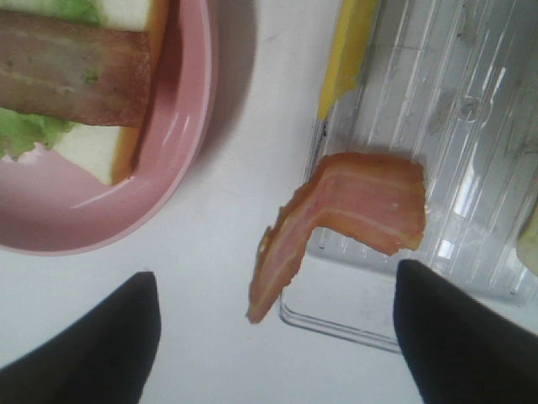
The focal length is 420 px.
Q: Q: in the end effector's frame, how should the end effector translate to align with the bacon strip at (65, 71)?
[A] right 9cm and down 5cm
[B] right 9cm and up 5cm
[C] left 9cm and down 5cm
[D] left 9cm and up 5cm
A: D
